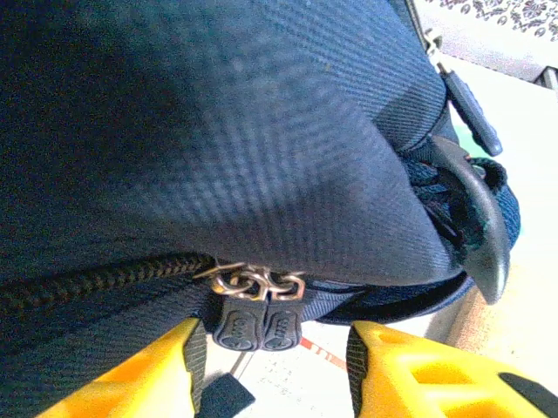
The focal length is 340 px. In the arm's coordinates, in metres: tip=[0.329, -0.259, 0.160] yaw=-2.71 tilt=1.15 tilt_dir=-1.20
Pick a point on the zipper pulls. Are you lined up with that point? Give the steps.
Zipper pulls: at (257, 321)
Where the gripper would land if lowered straight down: (271, 348)
Gap right in the picture ≈ -0.005 m
Gap up in the picture ≈ 0.006 m
Picture right, in the arm's axes = (cos(yaw), sin(yaw)) = (cos(-2.71), sin(-2.71)) = (-0.908, -0.418)
Picture up, in the arm's axes = (-sin(yaw), cos(yaw)) = (0.418, -0.908)
Move = gap right * picture right + gap up * picture up = -0.005 * (-0.908, -0.418) + 0.006 * (0.418, -0.908) = (0.007, -0.003) m
Goal = tip + move = (0.329, -0.259) + (0.007, -0.003) = (0.336, -0.262) m
Distance to move = sqrt(0.007^2 + (-0.003)^2) = 0.008 m
Lined up (within 0.02 m)? 0.008 < 0.02, so yes
